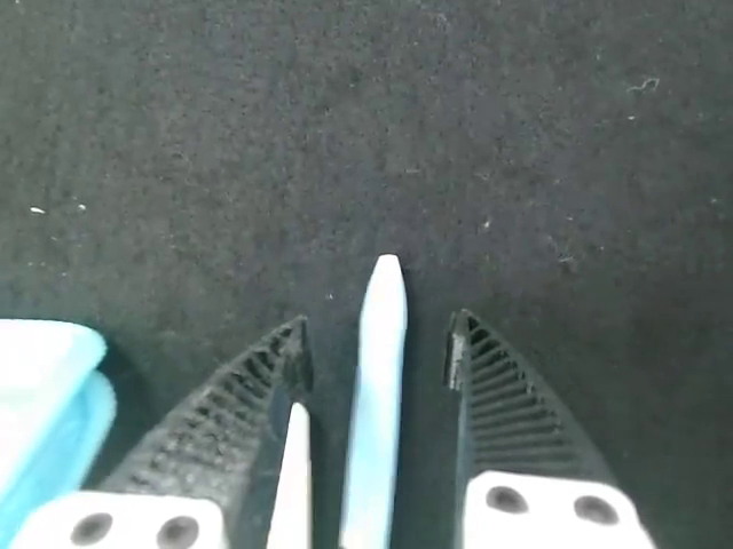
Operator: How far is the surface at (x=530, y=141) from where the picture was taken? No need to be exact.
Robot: About 150 mm
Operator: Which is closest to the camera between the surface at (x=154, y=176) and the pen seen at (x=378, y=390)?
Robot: The pen seen at (x=378, y=390)
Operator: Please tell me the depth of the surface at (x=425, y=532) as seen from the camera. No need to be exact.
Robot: About 139 mm
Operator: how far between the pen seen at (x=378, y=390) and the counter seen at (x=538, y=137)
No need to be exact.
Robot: About 86 mm
